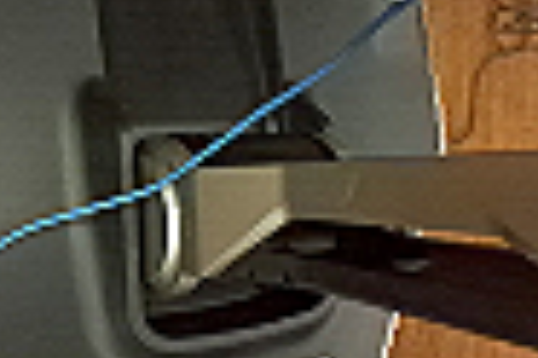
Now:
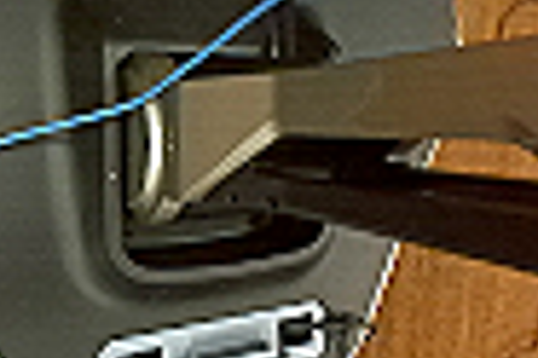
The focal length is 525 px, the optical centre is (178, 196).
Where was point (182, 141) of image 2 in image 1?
[198, 224]
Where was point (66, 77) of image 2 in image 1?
[85, 164]
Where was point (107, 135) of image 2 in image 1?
[125, 219]
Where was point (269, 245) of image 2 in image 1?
[280, 309]
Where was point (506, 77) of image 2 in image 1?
[485, 181]
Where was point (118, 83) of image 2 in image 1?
[134, 169]
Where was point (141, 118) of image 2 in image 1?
[158, 201]
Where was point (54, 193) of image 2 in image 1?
[78, 271]
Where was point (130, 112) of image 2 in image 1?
[146, 198]
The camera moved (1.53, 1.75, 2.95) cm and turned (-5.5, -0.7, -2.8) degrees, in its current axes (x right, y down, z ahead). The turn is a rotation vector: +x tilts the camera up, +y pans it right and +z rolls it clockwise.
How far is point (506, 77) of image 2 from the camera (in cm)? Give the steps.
Same point in image 1: (485, 181)
Lens distortion: small
With the camera's turn undone = (485, 181) rotated by (5.5, 0.7, 2.8) degrees = (497, 145)
Parallax in y = 145 - 77 = 68 px
Pixels from centre = 145 - 196 = -51 px
Depth = (focal length * move down - pixels from centre * move ahead) / parallax = (525 * 1.75 - (-51) * 2.95) / 68 = (918.75 - (-150.45)) / 68 = 1069.2 / 68 = 15.7 cm
